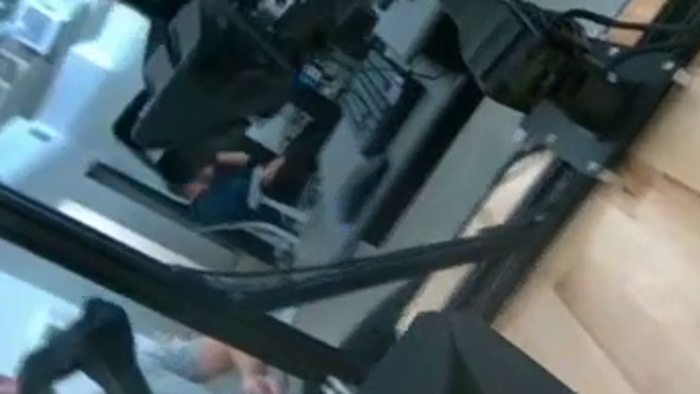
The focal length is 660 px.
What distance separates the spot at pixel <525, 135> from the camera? 76.5 centimetres.
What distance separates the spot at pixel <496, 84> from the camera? 59.2 centimetres.
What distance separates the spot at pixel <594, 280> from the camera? 54.3 centimetres.
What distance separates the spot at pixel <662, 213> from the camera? 51.4 centimetres.
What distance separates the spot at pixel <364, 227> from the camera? 99.6 centimetres.
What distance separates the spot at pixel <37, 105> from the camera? 495.2 centimetres.
